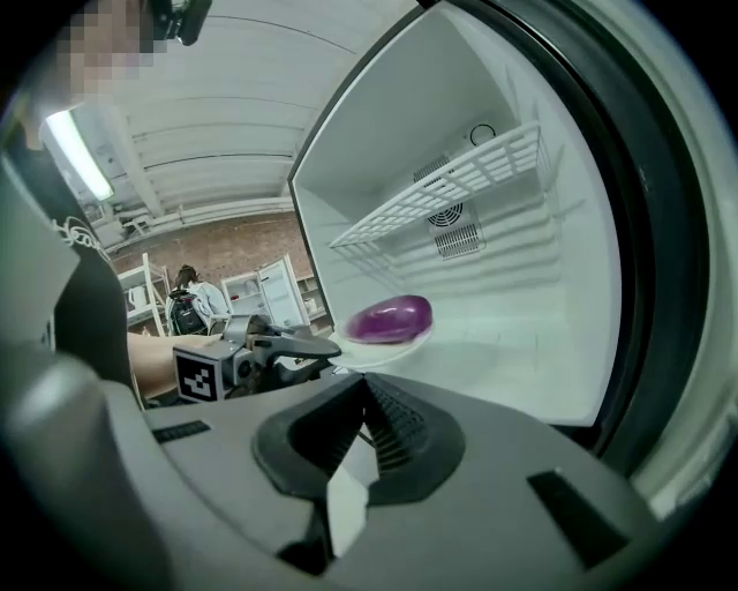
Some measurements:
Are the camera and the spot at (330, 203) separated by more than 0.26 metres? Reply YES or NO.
YES
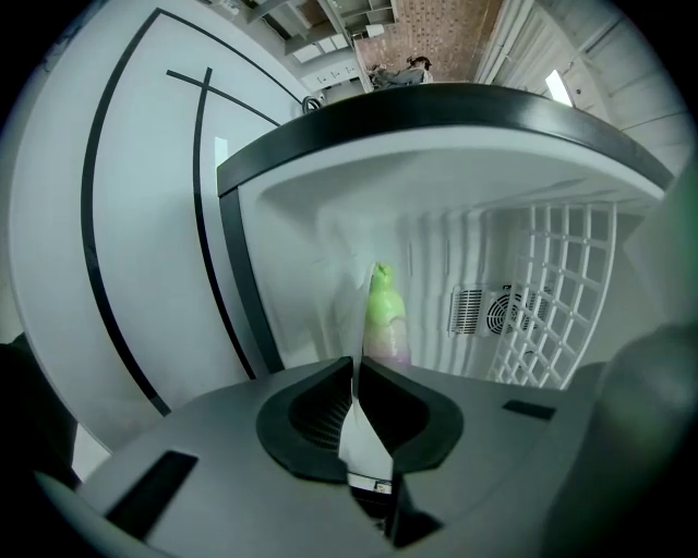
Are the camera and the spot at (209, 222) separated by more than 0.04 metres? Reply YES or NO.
YES
